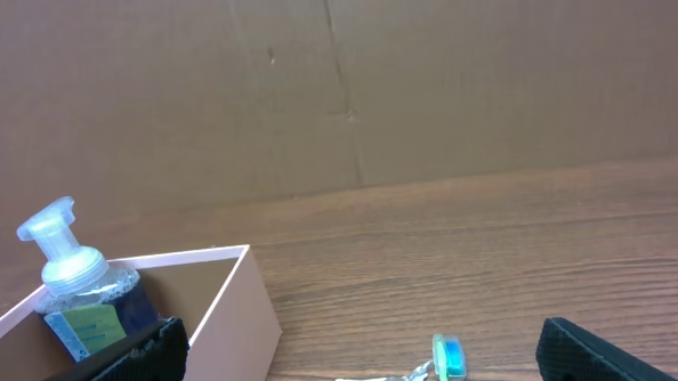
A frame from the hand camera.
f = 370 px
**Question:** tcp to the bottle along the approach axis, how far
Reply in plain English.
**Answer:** 162 millimetres along the approach axis.

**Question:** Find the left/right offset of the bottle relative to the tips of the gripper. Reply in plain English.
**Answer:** About 213 millimetres left, I think.

